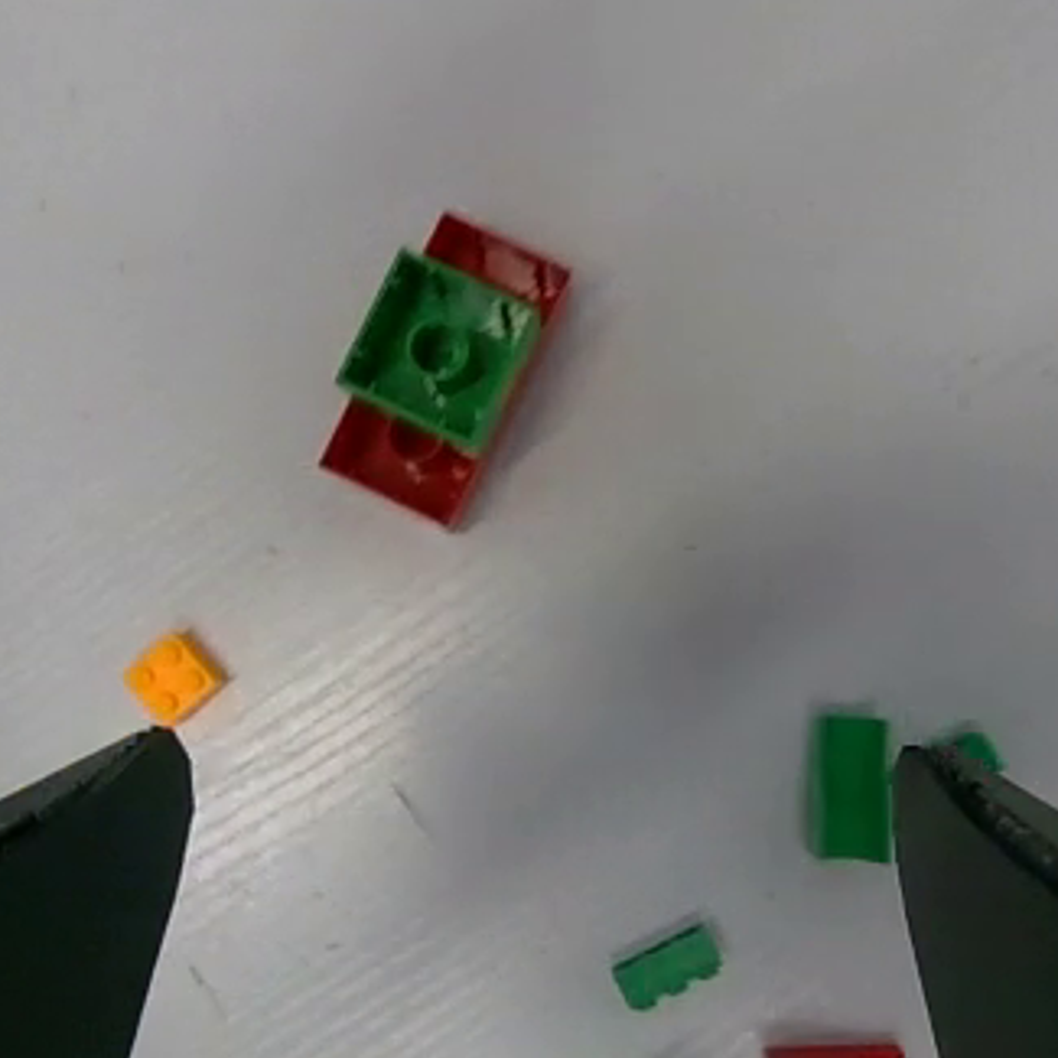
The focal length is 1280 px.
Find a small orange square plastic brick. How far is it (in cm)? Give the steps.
Pixel: (177, 675)
Endpoints: (143, 705), (204, 651)
Apparent size = √((204 − 143)² + (705 − 651)²) = 81 px
True size ≈ 1.9 cm
Depth = focal length × true size / apparent size = 1280 × 1.9 / 81 = 30.0 cm
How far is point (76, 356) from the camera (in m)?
0.30
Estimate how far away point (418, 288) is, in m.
0.27
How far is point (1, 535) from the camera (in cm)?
30.0
